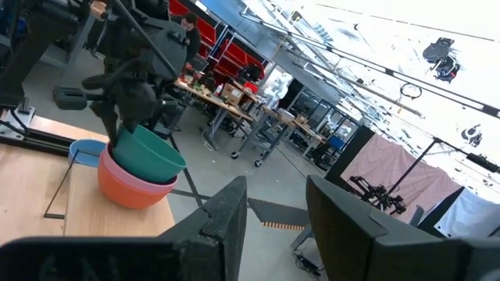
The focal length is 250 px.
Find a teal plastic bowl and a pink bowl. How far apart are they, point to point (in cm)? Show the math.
Teal plastic bowl: at (144, 155), depth ≈ 43.5 cm
Pink bowl: at (143, 186), depth ≈ 43.5 cm
Gap in the image plane ≈ 5.3 cm
Depth gap = 43.5 − 43.5 = 0.0 cm
Distance = √(gap in the image plane² + depth gap²) = √(5.3² + 0.0²) = 5.3 cm
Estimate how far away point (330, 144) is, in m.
5.288
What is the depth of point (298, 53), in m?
5.309
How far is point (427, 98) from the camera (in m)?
4.104
